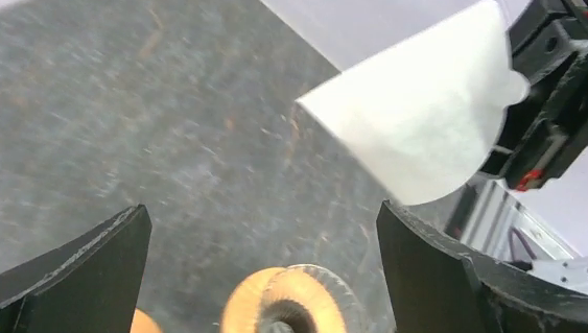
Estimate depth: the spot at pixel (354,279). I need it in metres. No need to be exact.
roughly 0.64 m
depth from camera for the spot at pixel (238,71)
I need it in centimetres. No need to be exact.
roughly 74 cm
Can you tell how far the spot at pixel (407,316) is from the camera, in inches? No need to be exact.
roughly 5 in
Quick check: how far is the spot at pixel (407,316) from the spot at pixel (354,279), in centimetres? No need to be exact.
roughly 54 cm
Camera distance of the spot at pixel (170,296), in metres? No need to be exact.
roughly 0.52 m
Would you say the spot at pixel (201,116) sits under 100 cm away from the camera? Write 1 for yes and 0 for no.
1
